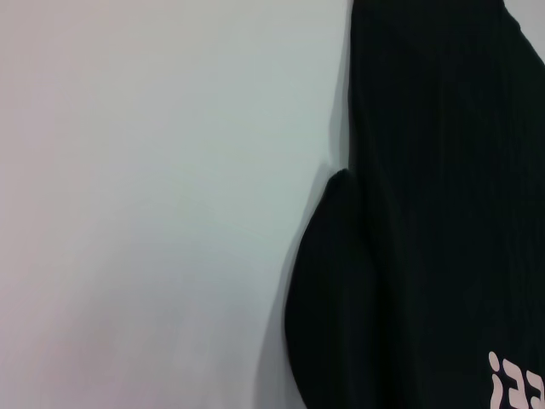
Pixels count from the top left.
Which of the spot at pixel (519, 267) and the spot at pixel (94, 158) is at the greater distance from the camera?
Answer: the spot at pixel (519, 267)
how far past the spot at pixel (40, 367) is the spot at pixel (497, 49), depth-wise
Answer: 0.405 metres
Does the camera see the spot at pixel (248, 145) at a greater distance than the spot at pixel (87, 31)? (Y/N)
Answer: Y
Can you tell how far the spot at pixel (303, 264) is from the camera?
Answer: 0.250 metres
